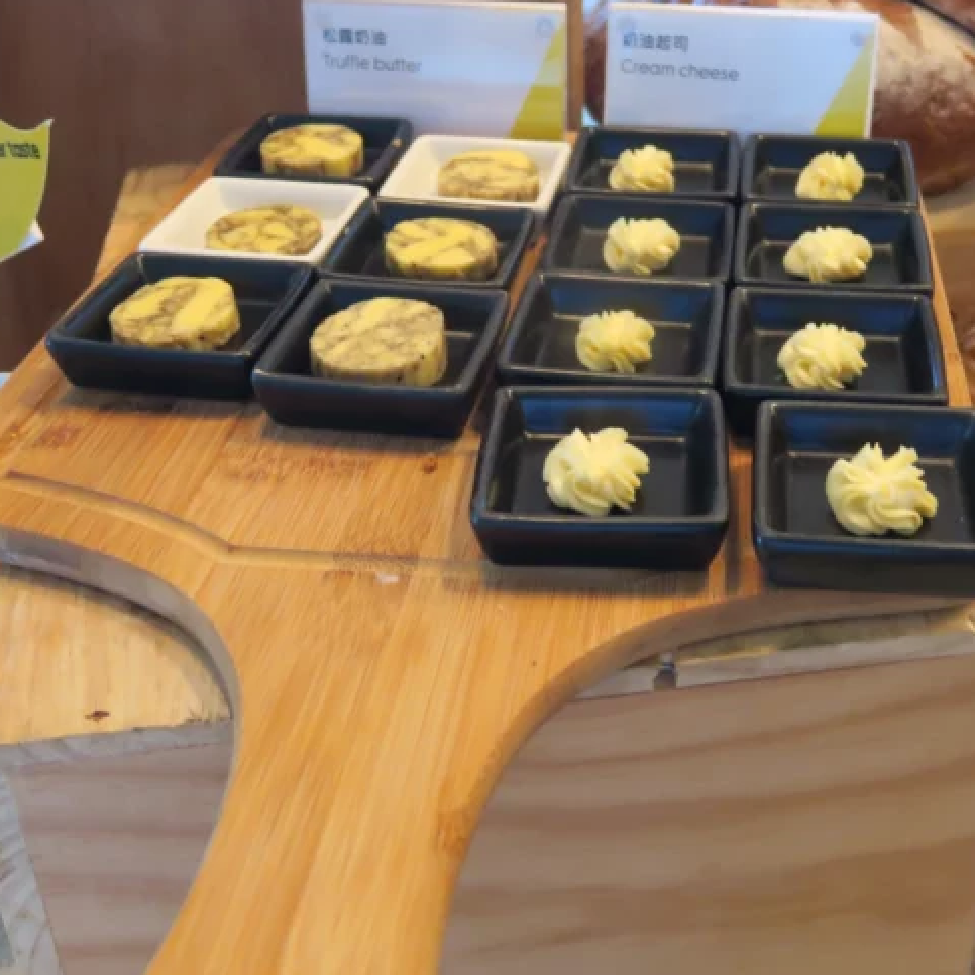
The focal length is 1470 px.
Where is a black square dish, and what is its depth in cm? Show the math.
Position in the image: (614, 535)
Opposite edges: (473, 485), (727, 475)
Span in the image = √((727 − 473)² + (485 − 475)²) = 254 px
Real span ≈ 7.2 cm
Distance from the camera = focal length × real span / span in the image = 1470 × 7.2 / 254 = 41.7 cm
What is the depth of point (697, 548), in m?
0.388
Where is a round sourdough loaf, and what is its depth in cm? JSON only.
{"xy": [905, 59], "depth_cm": 67.8}
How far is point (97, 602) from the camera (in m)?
0.407
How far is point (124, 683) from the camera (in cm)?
38.3
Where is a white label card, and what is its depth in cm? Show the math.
Position in the image: (739, 69)
Opposite edges: (606, 65), (873, 75)
Span in the image = √((873 − 606)² + (75 − 65)²) = 267 px
Real span ≈ 10.6 cm
Distance from the camera = focal length × real span / span in the image = 1470 × 10.6 / 267 = 58.4 cm
